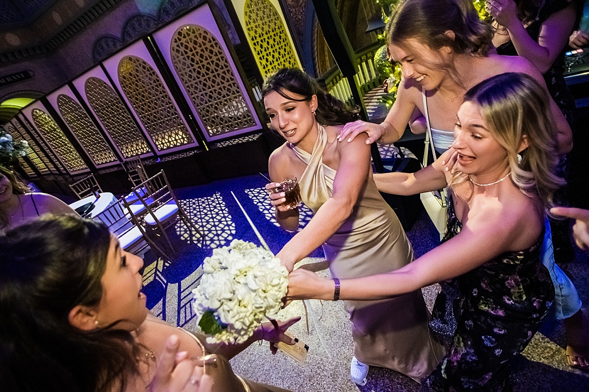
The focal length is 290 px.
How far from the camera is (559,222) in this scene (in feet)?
6.73

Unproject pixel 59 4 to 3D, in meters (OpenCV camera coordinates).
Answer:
(-7.72, -6.30, 9.70)

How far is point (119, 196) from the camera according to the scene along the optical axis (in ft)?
29.9

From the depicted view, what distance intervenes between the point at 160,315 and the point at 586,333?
145 inches

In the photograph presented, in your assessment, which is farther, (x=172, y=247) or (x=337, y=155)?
(x=172, y=247)

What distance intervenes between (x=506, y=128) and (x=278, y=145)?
5002 millimetres

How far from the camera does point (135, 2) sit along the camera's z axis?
846 cm

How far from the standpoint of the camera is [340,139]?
148cm

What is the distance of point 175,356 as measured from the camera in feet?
2.79

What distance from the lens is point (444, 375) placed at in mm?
1406

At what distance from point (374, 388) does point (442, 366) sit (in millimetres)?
707

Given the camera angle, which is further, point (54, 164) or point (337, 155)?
point (54, 164)

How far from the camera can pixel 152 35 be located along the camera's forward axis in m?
5.64

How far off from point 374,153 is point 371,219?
130cm

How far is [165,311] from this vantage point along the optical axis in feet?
11.3

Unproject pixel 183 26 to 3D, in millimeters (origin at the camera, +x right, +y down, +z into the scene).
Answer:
(-1987, -3039, 5270)

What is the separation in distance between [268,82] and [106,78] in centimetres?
700

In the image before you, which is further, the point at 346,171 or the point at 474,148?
the point at 346,171

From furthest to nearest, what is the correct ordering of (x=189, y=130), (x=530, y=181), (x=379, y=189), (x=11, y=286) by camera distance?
(x=189, y=130) → (x=379, y=189) → (x=530, y=181) → (x=11, y=286)

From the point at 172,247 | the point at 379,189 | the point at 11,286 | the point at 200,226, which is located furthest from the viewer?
the point at 200,226

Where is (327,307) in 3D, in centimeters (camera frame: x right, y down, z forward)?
(30, 101, 267)

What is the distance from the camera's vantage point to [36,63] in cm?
1084

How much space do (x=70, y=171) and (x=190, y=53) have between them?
785 cm
